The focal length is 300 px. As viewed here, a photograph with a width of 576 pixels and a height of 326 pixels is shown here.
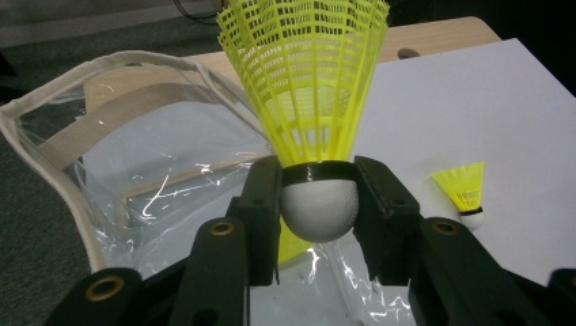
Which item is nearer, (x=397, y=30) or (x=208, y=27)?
(x=397, y=30)

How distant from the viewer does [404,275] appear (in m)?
0.078

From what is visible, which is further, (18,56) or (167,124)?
(18,56)

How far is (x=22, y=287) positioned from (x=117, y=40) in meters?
1.045

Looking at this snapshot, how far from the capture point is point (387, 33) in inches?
22.93

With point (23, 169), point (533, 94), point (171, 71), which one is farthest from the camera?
point (23, 169)

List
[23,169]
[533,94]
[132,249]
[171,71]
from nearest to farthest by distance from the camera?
1. [171,71]
2. [132,249]
3. [533,94]
4. [23,169]

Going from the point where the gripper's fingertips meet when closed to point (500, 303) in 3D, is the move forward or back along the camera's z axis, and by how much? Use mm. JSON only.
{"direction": "back", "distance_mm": 65}

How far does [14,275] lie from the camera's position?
2.820 feet

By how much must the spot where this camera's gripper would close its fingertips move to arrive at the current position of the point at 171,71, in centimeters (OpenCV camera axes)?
(-10.8, -8.5, 13.6)

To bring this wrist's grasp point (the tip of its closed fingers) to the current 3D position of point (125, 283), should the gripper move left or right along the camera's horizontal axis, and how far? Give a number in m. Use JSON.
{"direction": "left", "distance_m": 0.041}

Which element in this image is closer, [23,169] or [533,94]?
[533,94]

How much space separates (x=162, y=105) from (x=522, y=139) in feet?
1.751

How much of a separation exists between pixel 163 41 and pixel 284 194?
152.0 cm

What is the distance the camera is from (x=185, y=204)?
1.115 feet

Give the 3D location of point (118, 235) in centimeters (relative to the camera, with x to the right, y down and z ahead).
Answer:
(-17.7, 7.6, 30.5)

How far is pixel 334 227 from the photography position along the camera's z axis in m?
0.089

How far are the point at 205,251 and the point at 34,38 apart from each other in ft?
5.646

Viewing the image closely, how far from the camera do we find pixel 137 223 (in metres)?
0.318

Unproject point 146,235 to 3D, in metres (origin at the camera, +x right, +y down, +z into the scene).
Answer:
(-0.154, 0.078, 0.317)

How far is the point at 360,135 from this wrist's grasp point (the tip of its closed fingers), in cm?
33.1

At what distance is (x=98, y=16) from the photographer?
137.6 cm

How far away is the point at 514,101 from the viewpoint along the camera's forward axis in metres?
0.511

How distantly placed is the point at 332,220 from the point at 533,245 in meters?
0.439

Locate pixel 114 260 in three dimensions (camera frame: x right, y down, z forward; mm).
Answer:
(-179, 100, 301)

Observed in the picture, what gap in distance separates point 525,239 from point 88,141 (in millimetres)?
520

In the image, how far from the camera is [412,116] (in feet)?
1.505
